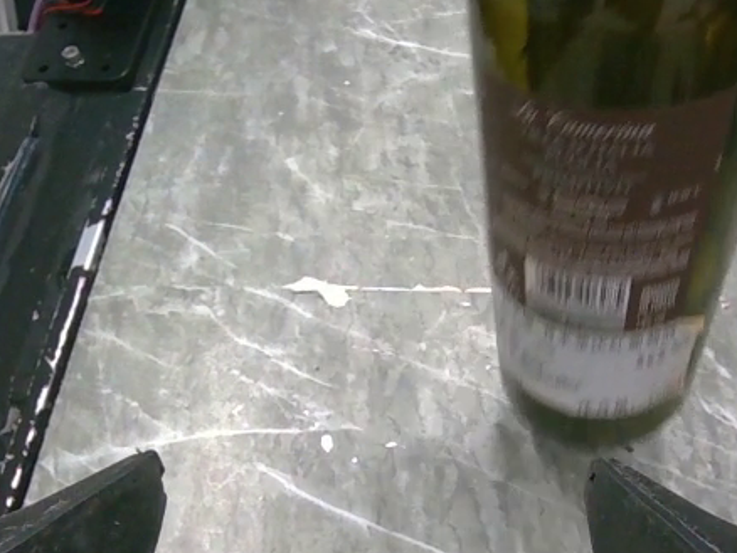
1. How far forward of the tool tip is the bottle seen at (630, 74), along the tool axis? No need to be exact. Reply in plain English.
The axial distance from the jaws to the bottle seen at (630, 74) is 7 cm.
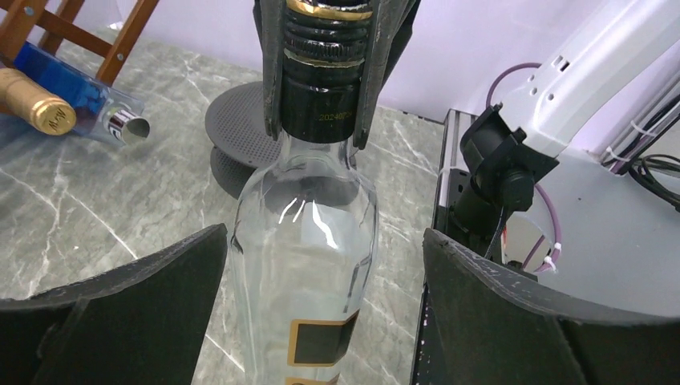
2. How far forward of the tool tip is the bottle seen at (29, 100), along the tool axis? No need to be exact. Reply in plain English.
The axial distance from the jaws to the bottle seen at (29, 100) is 13 cm.
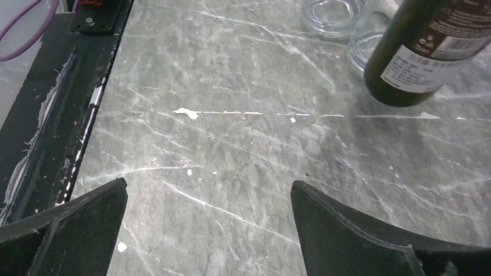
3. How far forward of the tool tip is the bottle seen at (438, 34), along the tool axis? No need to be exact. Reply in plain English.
The axial distance from the jaws to the bottle seen at (438, 34) is 13 cm.
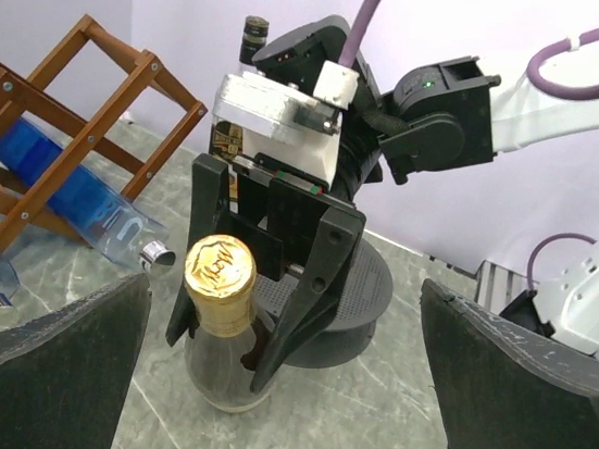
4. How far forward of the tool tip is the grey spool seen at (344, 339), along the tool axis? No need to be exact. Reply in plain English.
The axial distance from the jaws to the grey spool seen at (344, 339) is 16 cm.
